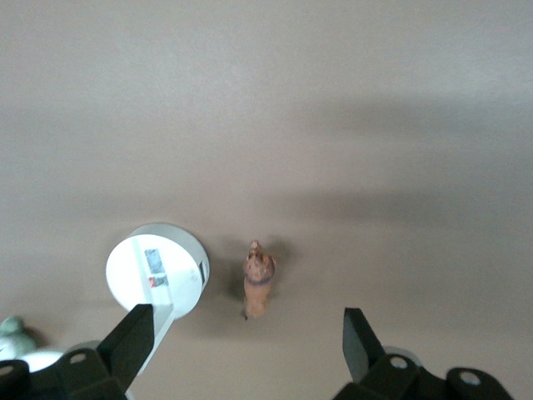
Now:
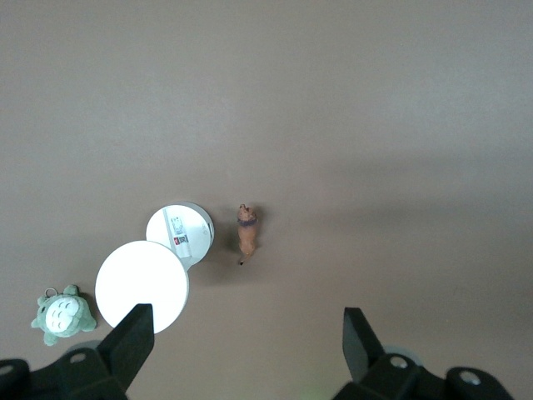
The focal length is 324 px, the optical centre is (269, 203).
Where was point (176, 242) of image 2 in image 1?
[153, 284]
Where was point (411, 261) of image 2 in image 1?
[501, 341]
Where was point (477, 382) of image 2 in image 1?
on the gripper
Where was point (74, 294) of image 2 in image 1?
[15, 331]
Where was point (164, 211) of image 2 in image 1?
[135, 241]
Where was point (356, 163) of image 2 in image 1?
[444, 193]
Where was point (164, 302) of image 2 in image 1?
out of view
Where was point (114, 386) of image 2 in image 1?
on the gripper
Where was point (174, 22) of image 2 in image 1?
out of view
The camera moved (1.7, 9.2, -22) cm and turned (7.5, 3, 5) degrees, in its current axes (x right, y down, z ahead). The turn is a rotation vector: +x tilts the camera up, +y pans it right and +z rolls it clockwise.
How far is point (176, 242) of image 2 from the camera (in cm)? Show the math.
Match in image 1: (153, 284)
Lens distortion: small
Corrected for the turn = (153, 284) rotated by (-7.5, -3, -5) degrees = (138, 344)
Disparity in y = 344 - 242 = 102 px
Pixels from centre = 344 - 203 = 141 px
Depth = (focal length * move down - pixels from centre * move ahead) / disparity = (324 * 9.2 - 141 * (-22)) / 102 = (2980.8 - (-3102)) / 102 = 6082.8 / 102 = 59.6 cm
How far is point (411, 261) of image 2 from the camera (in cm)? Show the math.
Match in image 1: (501, 341)
Lens distortion: small
Corrected for the turn = (501, 341) rotated by (-7.5, -3, -5) degrees = (503, 367)
Disparity in y = 367 - 261 = 106 px
Pixels from centre = 367 - 203 = 164 px
Depth = (focal length * move down - pixels from centre * move ahead) / disparity = (324 * 9.2 - 164 * (-22)) / 106 = (2980.8 - (-3608)) / 106 = 6588.8 / 106 = 62.2 cm
